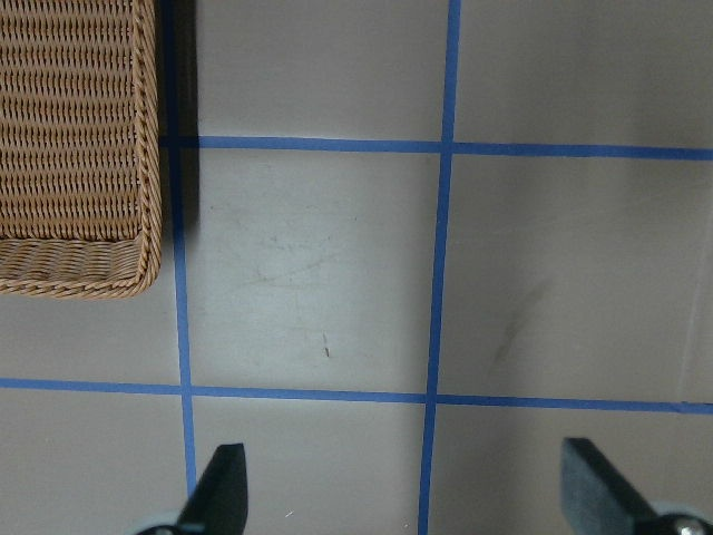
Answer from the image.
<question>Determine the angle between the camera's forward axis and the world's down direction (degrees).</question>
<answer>approximately 14 deg</answer>
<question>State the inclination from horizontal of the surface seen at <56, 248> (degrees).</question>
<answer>approximately 59 deg</answer>
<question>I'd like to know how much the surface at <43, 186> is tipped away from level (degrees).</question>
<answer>approximately 1 deg</answer>
